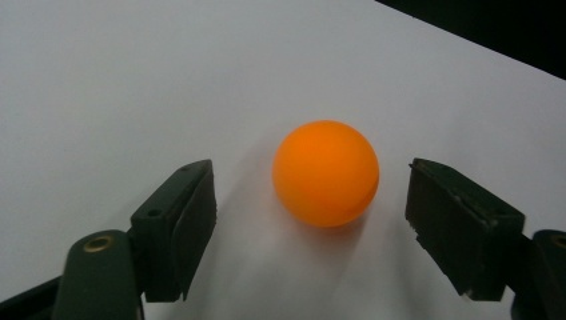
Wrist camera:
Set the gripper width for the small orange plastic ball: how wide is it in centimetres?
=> 3.7 cm
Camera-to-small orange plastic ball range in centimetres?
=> 9.6 cm
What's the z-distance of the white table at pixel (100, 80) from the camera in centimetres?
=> 14.8 cm
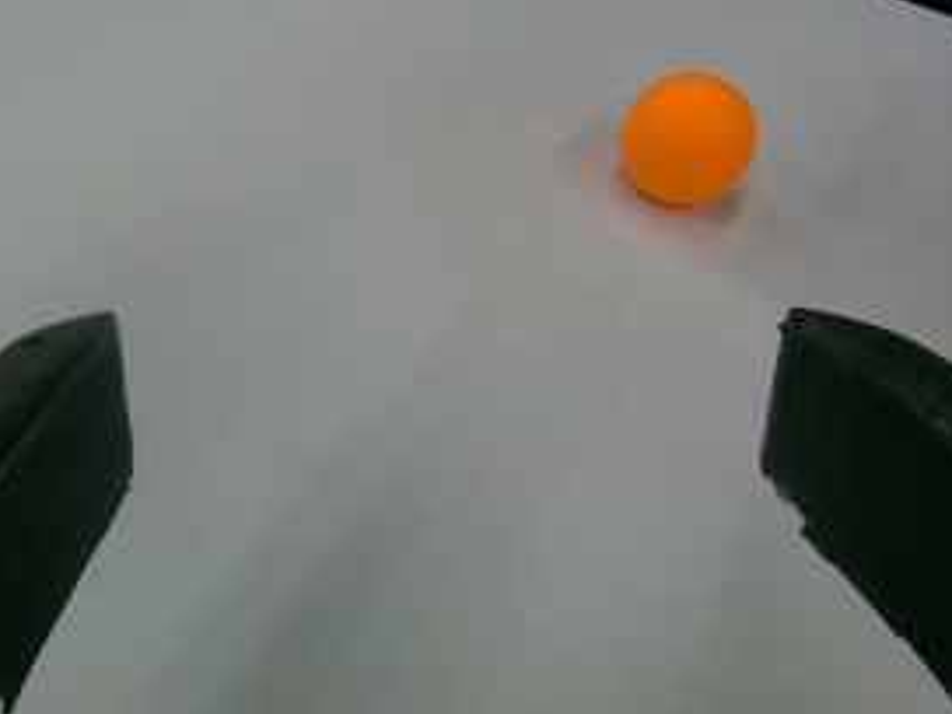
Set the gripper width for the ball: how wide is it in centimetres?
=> 4.0 cm
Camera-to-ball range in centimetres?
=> 22.2 cm
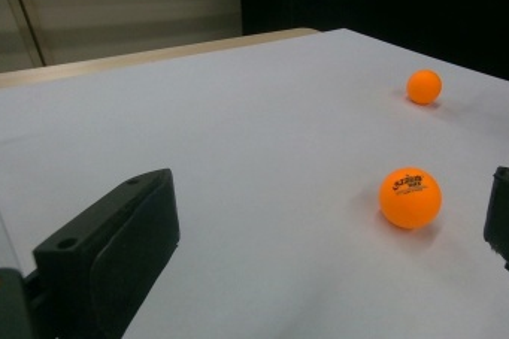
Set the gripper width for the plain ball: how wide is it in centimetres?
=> 4.0 cm
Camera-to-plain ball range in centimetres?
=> 37.4 cm
